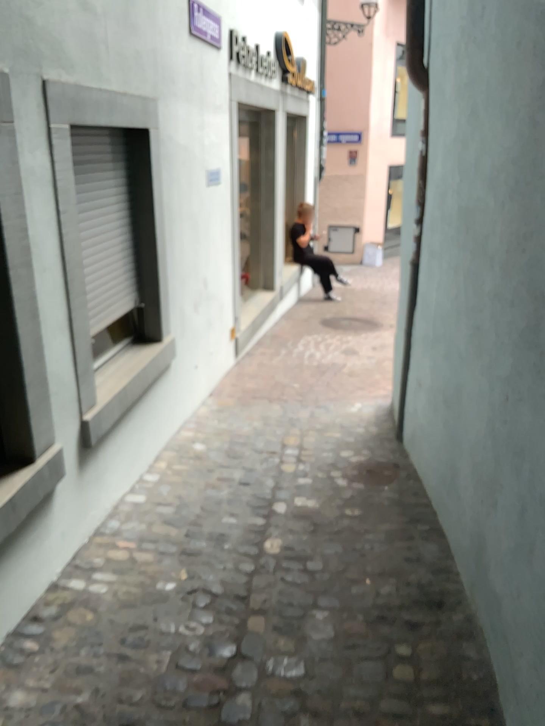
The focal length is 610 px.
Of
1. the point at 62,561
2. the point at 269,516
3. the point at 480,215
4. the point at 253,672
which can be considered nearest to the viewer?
the point at 253,672

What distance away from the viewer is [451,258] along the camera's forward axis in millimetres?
2574

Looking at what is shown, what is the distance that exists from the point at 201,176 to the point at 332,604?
3060 mm

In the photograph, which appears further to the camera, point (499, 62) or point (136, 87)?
point (136, 87)

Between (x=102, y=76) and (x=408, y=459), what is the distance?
2.48m

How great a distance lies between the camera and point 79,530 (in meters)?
2.65

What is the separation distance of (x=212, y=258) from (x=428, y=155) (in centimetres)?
214

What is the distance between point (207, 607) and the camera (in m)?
2.31

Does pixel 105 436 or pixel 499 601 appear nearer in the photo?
pixel 499 601

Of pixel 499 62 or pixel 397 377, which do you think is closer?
pixel 499 62

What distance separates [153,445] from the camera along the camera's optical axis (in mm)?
3551

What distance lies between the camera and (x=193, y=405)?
4324 mm

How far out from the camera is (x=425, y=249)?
122 inches

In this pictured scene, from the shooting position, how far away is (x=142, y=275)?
342 cm

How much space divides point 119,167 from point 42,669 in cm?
228

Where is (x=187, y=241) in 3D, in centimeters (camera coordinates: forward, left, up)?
(405, 56, 76)

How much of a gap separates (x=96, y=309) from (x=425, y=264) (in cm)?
165

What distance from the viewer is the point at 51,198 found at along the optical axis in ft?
7.32

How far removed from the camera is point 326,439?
3.87 meters

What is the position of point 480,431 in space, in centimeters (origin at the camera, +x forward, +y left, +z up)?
(218, -74, -27)

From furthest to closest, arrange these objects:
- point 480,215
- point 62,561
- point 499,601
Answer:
point 62,561 → point 480,215 → point 499,601

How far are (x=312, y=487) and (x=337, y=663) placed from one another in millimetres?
1250

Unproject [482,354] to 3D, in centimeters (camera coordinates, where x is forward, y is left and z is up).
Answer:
(216, -75, 0)
